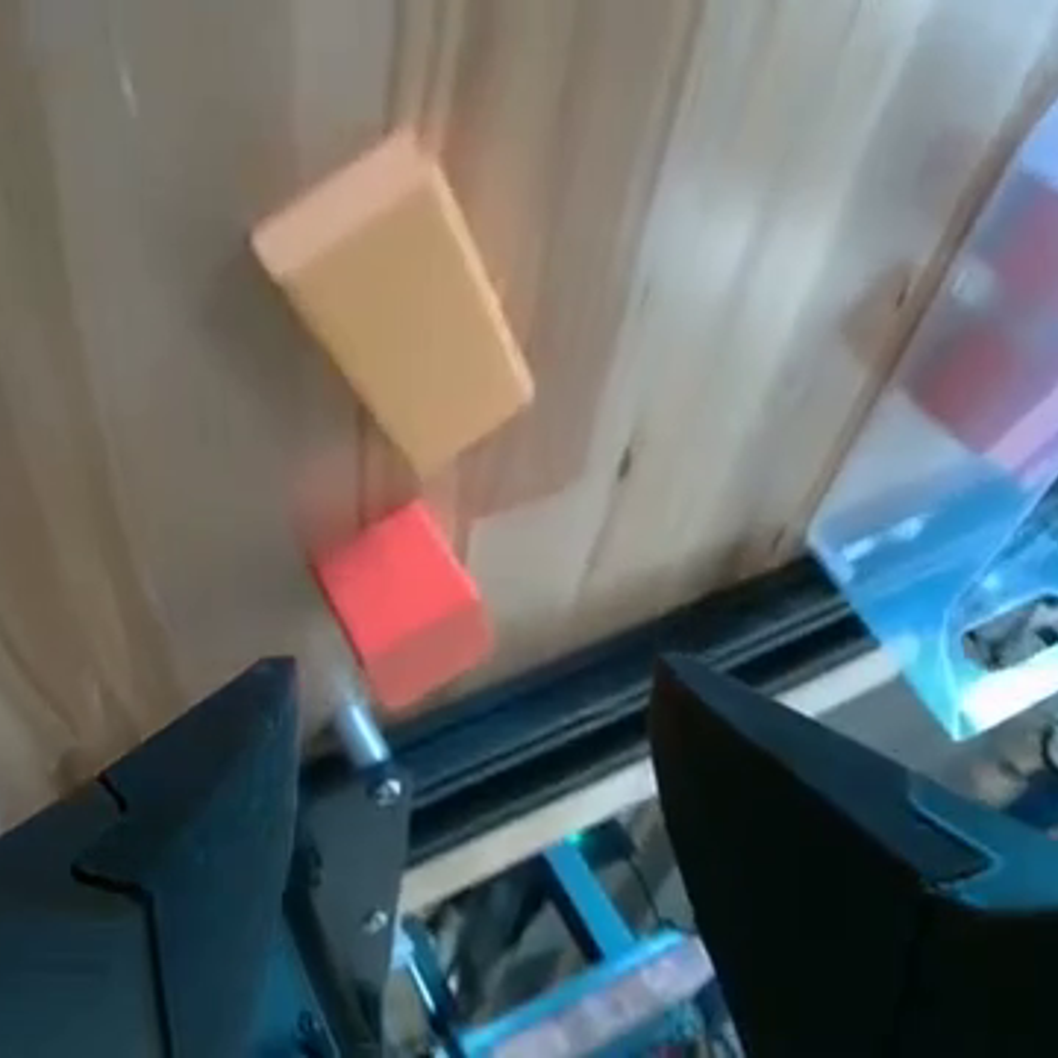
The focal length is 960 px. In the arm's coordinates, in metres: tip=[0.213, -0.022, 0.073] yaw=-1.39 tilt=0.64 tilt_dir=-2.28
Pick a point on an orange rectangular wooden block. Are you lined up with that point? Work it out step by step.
Orange rectangular wooden block: at (365, 248)
Going straight down, the gripper lands at: (237, 289)
Error right in the picture ≈ 0.017 m
Error up in the picture ≈ 0.011 m
Picture right, in the arm's axes = (cos(yaw), sin(yaw)) = (cos(-1.39), sin(-1.39)) = (0.180, -0.984)
Picture up, in the arm's axes = (-sin(yaw), cos(yaw)) = (0.984, 0.180)
Move = error right * picture right + error up * picture up = 0.017 * (0.180, -0.984) + 0.011 * (0.984, 0.180) = (0.014, -0.015) m
Target = tip + move = (0.213, -0.022) + (0.014, -0.015) = (0.227, -0.037) m
Length of the move = sqrt(0.014^2 + (-0.015)^2) = 0.021 m
Lined up (within 0.02 m)? 0.021 >= 0.02, so no
